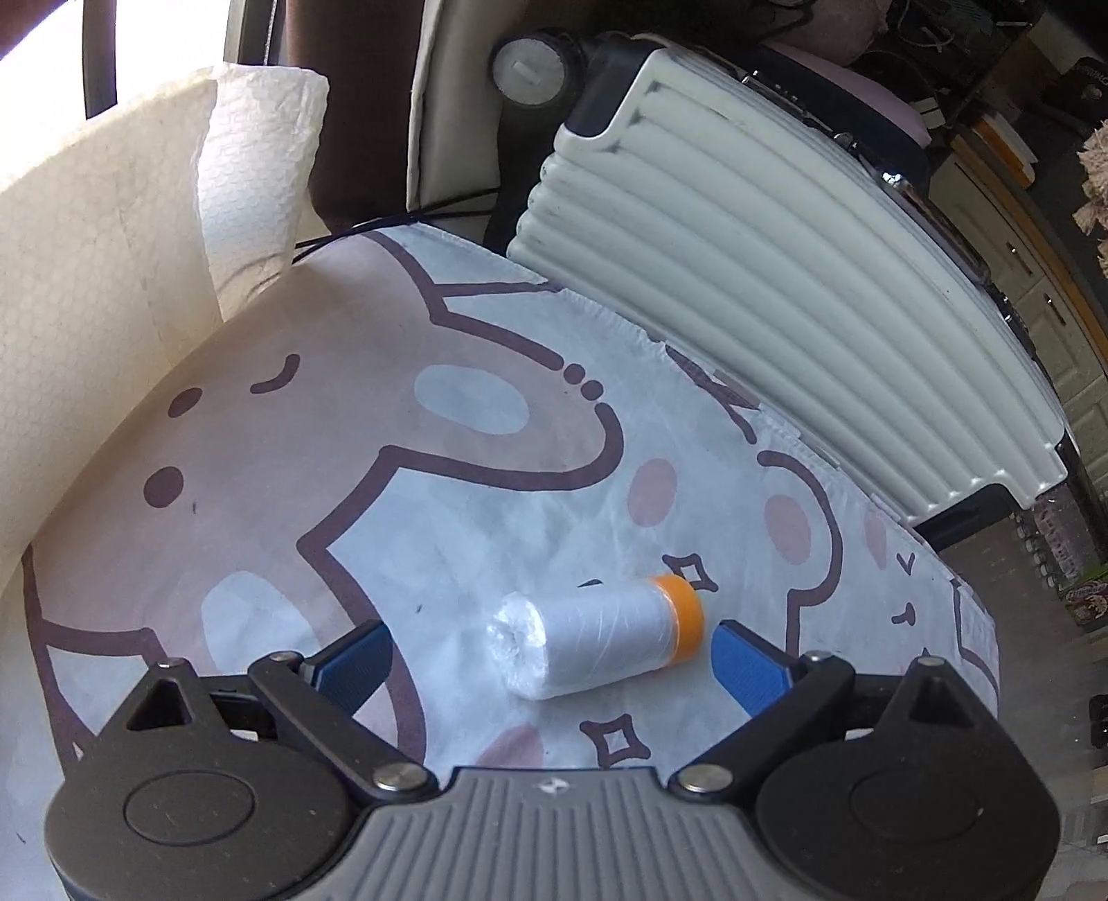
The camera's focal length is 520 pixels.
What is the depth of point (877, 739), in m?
0.06
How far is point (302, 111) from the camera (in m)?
0.18
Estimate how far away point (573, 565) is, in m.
0.26
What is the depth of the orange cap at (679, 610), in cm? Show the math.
Actual size ≈ 4.0 cm
Opposite edges: (672, 574), (689, 659)
Size in pixels = √((689 − 672)² + (659 − 574)²) = 87 px
Distance from the camera = focal length × actual size ÷ size in pixels = 520 × 4.0 ÷ 87 = 23.9 cm
